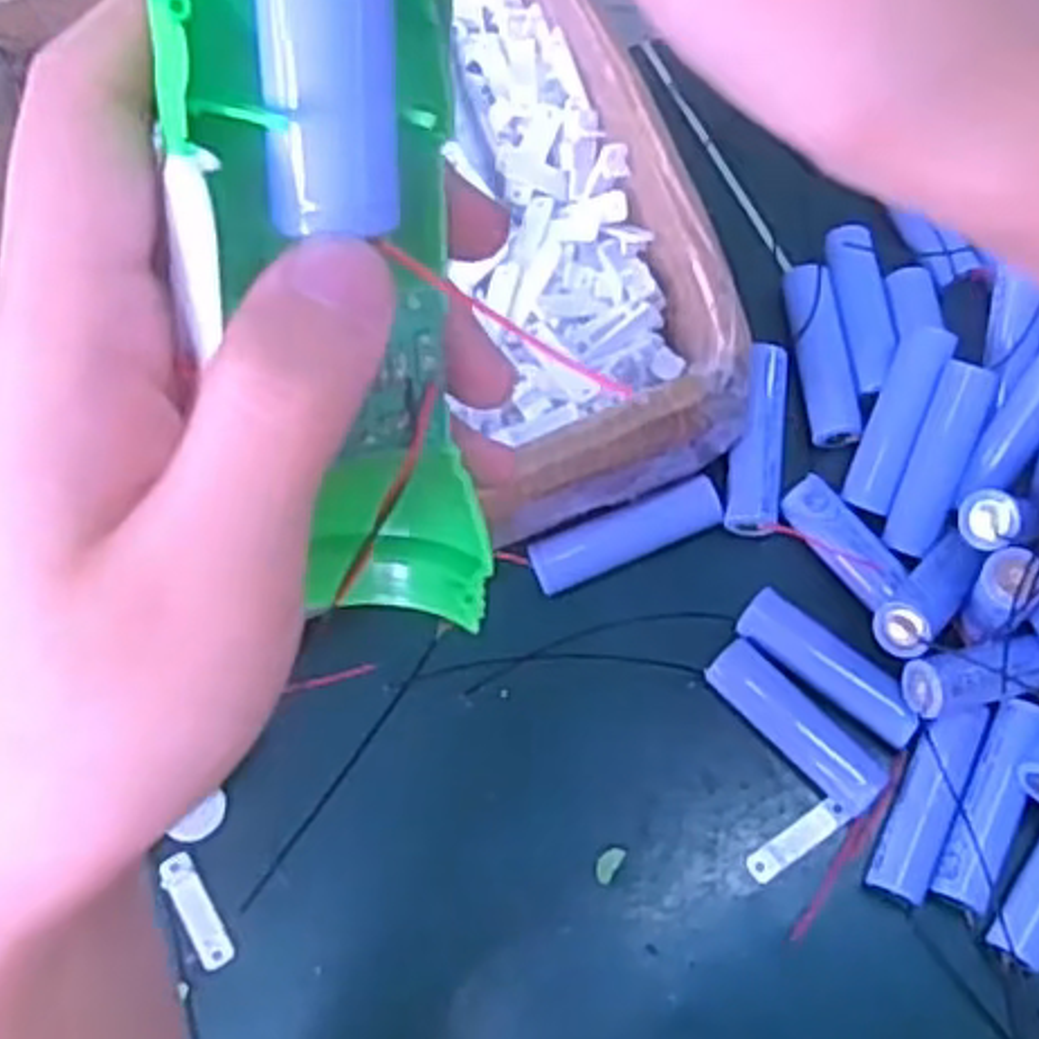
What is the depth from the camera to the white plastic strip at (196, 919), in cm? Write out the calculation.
Opposite edges: (168, 856), (223, 968)
Physical span across the view ≈ 3.8 cm
Apparent span = sqrt((223 - 168)^2 + (968 - 856)^2) = 125 px
Focal length ≈ 1260 px
Distance from the camera = focal length * physical span / apparent span = 1260 * 3.8 / 125 = 38.3 cm
